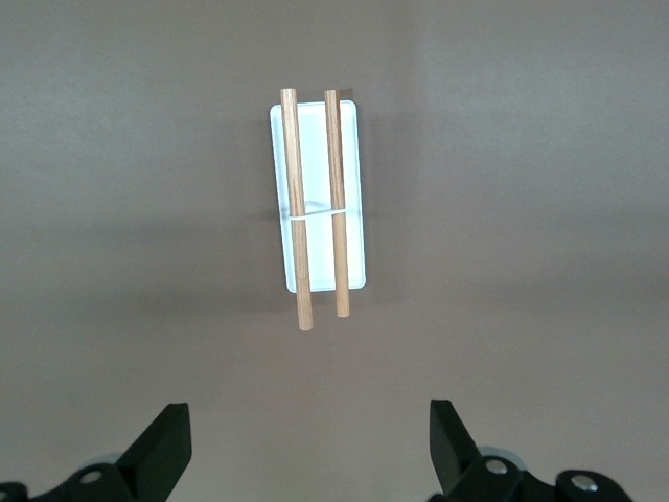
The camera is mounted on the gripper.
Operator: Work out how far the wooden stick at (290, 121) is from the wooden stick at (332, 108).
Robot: Around 5.1 cm.
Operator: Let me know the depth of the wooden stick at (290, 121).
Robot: That's 37.1 cm.
